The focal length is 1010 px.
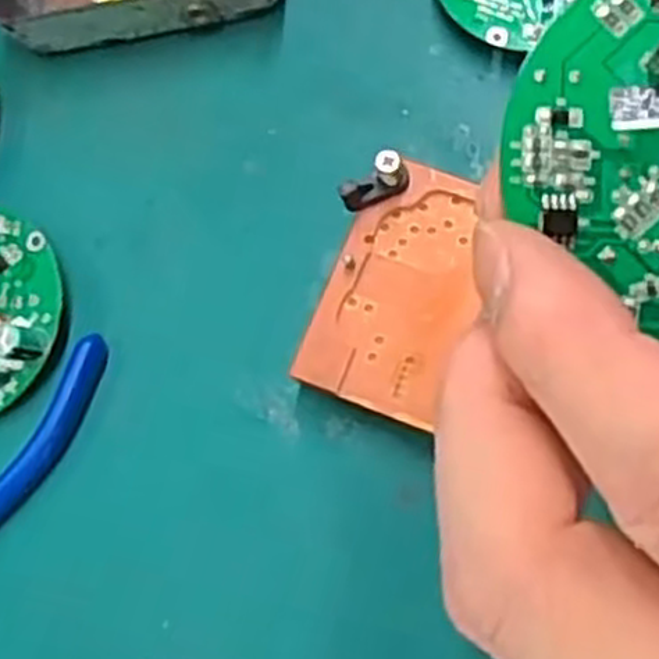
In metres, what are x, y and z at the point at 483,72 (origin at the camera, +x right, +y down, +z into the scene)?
(0.049, -0.082, 0.316)

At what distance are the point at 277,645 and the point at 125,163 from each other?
151mm

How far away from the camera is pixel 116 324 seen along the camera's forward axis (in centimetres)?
31.7

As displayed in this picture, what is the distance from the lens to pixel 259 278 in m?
0.315

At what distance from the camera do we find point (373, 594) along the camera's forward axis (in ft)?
0.954

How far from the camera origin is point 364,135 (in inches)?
12.53

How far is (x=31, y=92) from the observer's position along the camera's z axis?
0.333m

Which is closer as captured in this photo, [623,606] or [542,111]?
[623,606]

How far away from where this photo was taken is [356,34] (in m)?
0.327

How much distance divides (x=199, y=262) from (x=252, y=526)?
0.081 meters

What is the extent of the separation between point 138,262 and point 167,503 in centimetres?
7.3

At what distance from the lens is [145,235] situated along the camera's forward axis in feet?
1.054

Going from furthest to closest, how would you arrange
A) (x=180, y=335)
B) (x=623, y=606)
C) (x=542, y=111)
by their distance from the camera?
(x=180, y=335), (x=542, y=111), (x=623, y=606)

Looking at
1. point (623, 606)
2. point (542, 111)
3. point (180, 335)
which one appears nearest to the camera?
point (623, 606)

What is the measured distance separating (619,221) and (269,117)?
20.0cm

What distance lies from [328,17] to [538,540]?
242mm

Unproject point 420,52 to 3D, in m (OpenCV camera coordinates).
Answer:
(0.029, -0.090, 0.322)

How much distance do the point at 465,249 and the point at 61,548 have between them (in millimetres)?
141

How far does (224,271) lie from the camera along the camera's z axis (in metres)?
0.317

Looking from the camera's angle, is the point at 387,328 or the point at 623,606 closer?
the point at 623,606

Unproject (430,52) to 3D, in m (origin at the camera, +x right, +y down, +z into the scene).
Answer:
(0.032, -0.090, 0.321)

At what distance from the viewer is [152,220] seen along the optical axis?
0.322m

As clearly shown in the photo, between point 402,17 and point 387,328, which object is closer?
point 387,328
